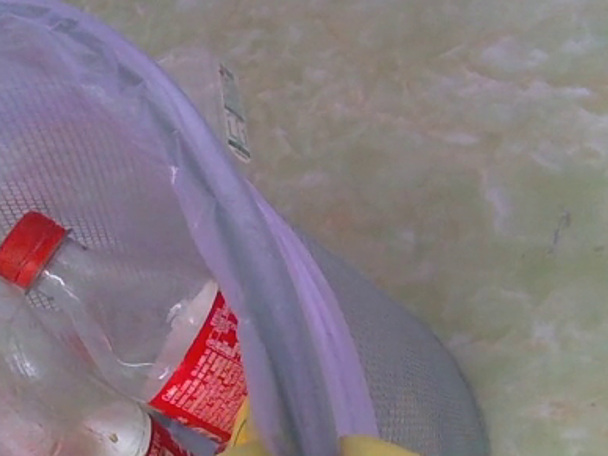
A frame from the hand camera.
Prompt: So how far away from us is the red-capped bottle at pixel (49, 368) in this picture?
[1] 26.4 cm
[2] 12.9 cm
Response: 1

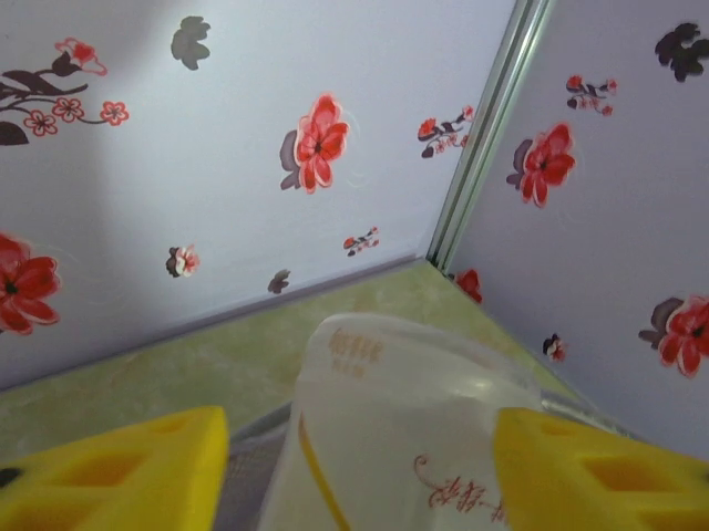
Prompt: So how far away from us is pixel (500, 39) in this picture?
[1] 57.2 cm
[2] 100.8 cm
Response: 1

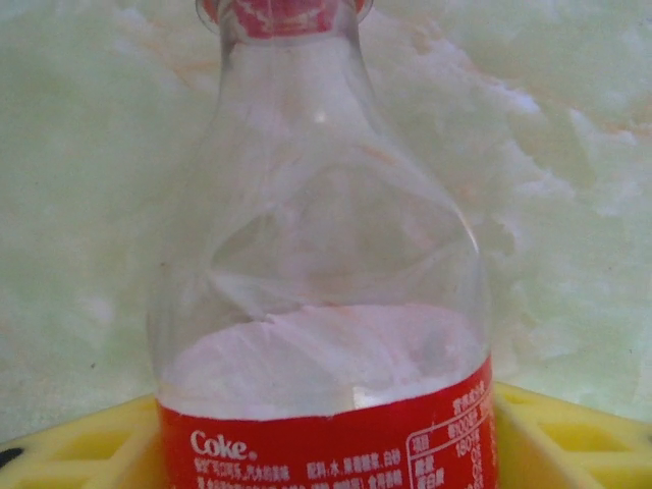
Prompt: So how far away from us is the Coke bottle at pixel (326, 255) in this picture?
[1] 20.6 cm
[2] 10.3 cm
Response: 2

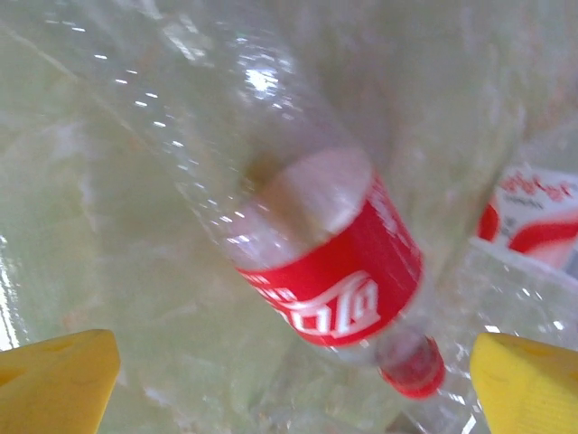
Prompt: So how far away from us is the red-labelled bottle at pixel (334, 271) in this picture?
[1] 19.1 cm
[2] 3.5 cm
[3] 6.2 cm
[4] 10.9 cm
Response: 4

